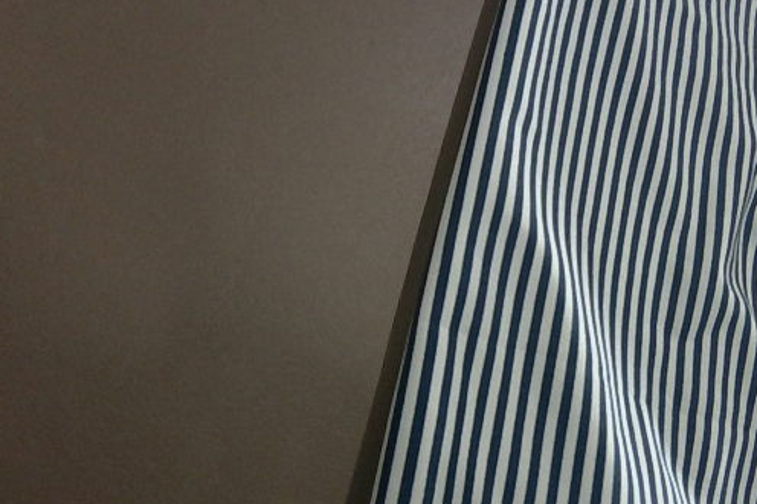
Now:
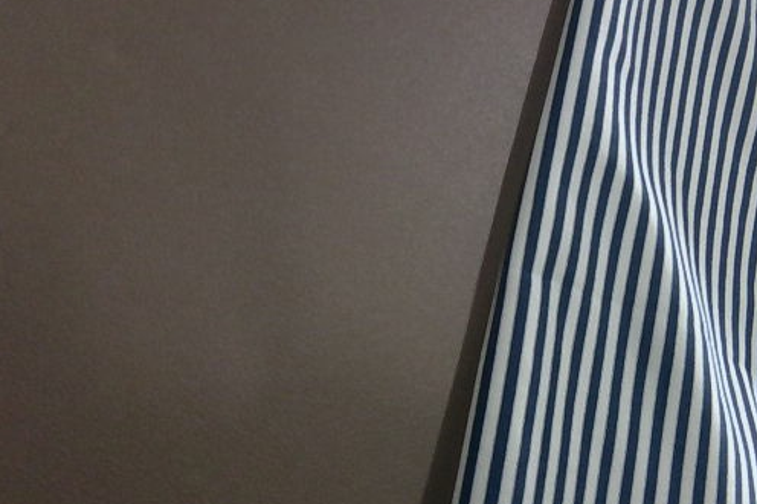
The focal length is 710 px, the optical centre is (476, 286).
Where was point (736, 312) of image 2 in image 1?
[638, 352]
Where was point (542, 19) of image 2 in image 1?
[454, 86]
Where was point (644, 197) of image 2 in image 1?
[547, 252]
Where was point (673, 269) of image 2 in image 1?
[573, 317]
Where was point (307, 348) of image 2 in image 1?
[226, 404]
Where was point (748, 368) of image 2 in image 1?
[649, 404]
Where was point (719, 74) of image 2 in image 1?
[625, 130]
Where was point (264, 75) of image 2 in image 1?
[186, 152]
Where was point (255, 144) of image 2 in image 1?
[177, 217]
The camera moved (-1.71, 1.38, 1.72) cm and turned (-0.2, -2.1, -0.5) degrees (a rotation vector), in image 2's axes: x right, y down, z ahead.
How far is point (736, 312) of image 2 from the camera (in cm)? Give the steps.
Same point in image 1: (638, 352)
Lens distortion: small
Corrected for the turn = (638, 352) rotated by (0.2, 2.1, 0.5) degrees = (665, 352)
Shift in x = 665 - 736 = -71 px
Pixels from centre = 665 - 476 = 189 px
Depth = (focal length * move right - pixels from centre * move ahead) / shift = (710 * (-1.71) - 189 * 1.72) / (-71) = (-1214.1 - 325.08) / (-71) = -1539.18 / (-71) = 21.7 cm
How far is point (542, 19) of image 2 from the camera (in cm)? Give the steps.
Same point in image 1: (454, 86)
Lens distortion: small
Corrected for the turn = (454, 86) rotated by (0.2, 2.1, 0.5) degrees = (482, 83)
Shift in y = 83 - 19 = 64 px
Pixels from centre = 83 - 286 = -203 px
Depth = (focal length * move down - pixels from centre * move ahead) / shift = (710 * 1.38 - (-203) * 1.72) / 64 = (979.8 - (-349.16)) / 64 = 1328.96 / 64 = 20.8 cm
